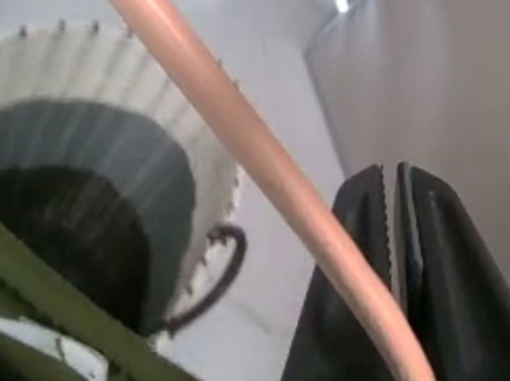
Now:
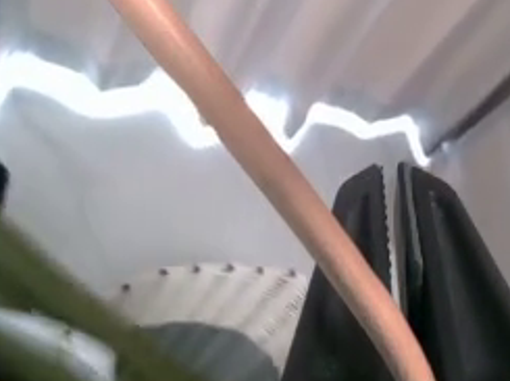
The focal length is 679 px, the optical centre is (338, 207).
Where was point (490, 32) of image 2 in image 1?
out of view
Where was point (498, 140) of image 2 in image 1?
out of view
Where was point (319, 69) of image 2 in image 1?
out of view
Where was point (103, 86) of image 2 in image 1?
out of view
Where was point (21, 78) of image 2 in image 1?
out of view
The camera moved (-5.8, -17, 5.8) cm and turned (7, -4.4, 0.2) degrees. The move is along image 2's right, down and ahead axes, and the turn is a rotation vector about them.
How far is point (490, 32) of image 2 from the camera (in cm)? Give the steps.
Same point in image 1: out of view, so can't triangulate
Depth by eye ≈ 144.1 cm
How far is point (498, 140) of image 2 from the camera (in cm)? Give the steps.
Same point in image 1: out of view, so can't triangulate
Depth by eye ≈ 144.1 cm
